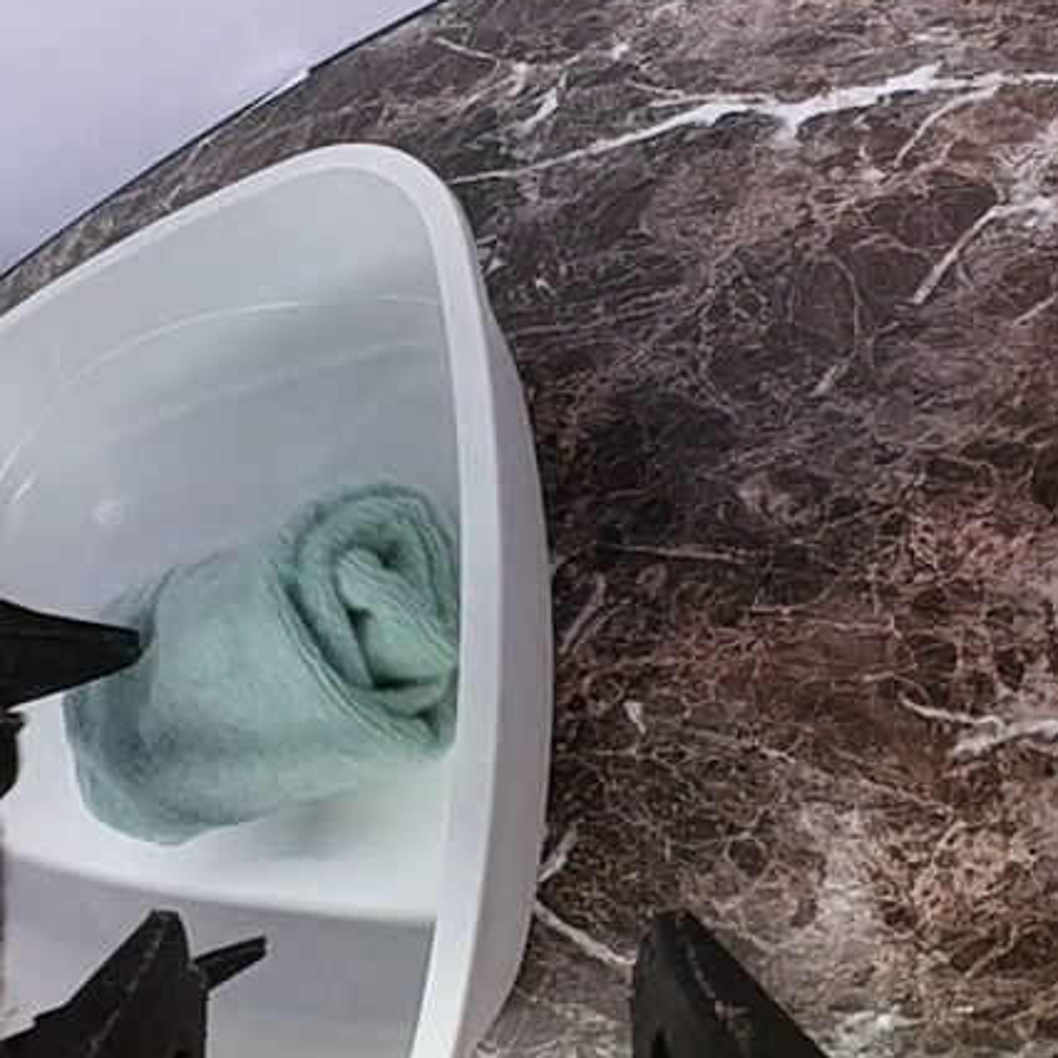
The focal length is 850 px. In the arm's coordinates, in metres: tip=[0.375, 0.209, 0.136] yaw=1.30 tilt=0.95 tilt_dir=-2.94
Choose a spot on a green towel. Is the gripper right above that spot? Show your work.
Green towel: at (296, 674)
Where the gripper would land: (692, 884)
Offset right in the picture ~ -0.076 m
Offset up in the picture ~ 0.054 m
Picture right, in the arm's axes = (cos(yaw), sin(yaw)) = (cos(1.30), sin(1.30)) = (0.267, 0.964)
Picture up, in the arm's axes = (-sin(yaw), cos(yaw)) = (-0.964, 0.267)
Move = offset right * picture right + offset up * picture up = -0.076 * (0.267, 0.964) + 0.054 * (-0.964, 0.267) = (-0.072, -0.059) m
Target = tip + move = (0.375, 0.209) + (-0.072, -0.059) = (0.303, 0.150) m
Distance to move = sqrt((-0.072)**2 + (-0.059)**2) = 0.093 m
Lined up (within 0.02 m)? 0.093 >= 0.02, so no
